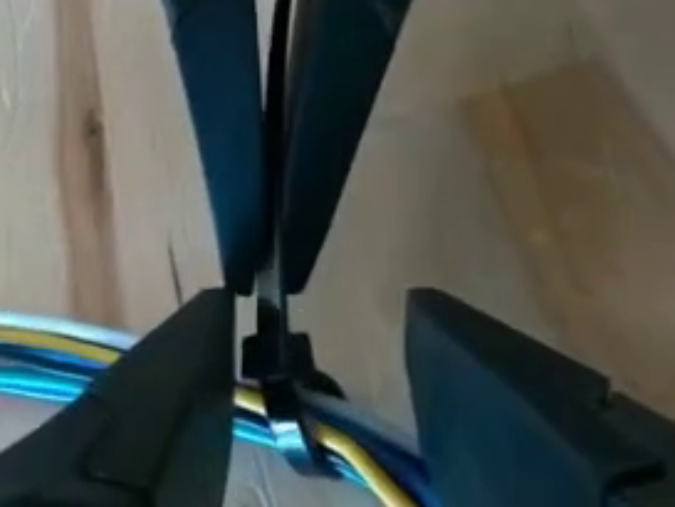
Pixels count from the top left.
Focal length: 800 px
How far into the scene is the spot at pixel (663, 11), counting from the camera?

5.7in

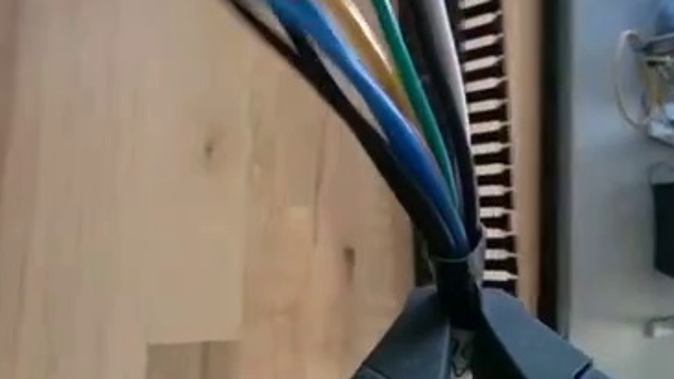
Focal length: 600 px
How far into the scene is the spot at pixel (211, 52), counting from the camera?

11.6in

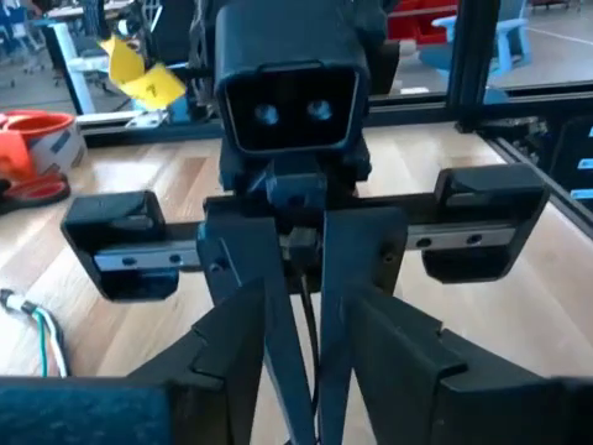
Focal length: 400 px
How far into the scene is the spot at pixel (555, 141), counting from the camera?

20.5in

